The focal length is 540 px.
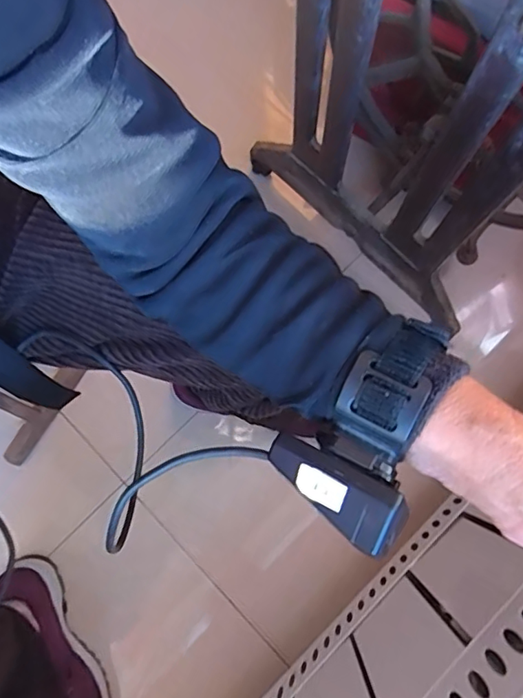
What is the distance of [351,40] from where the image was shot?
428 millimetres

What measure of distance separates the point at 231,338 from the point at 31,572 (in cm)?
59.7

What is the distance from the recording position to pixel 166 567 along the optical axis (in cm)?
74.8

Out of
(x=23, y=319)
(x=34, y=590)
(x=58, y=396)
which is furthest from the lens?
(x=34, y=590)

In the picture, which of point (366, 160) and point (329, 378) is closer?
point (329, 378)

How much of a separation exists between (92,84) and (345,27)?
29.3 centimetres

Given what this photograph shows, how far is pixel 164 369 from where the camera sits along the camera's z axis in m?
0.386

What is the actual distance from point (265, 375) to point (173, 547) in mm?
557

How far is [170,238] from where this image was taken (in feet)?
0.889

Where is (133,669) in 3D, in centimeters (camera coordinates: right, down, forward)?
(-17.6, 44.4, 77.8)

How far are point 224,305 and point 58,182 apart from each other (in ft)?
0.314

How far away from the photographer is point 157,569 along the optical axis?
748 mm

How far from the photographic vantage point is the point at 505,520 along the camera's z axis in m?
0.230

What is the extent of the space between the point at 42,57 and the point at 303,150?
49.6 centimetres

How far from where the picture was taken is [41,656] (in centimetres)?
60.7

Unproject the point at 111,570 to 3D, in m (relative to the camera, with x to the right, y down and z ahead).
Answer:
(-0.200, 0.297, 0.748)

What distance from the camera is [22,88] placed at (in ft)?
0.623

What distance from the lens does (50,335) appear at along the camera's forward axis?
43.7 centimetres

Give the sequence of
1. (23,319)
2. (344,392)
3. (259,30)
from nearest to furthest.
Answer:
(344,392)
(23,319)
(259,30)

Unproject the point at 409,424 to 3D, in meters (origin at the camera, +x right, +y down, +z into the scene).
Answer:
(0.064, 0.033, 0.234)

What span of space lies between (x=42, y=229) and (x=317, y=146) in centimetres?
34.7

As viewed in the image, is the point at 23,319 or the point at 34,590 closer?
the point at 23,319

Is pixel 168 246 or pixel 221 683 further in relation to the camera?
pixel 221 683
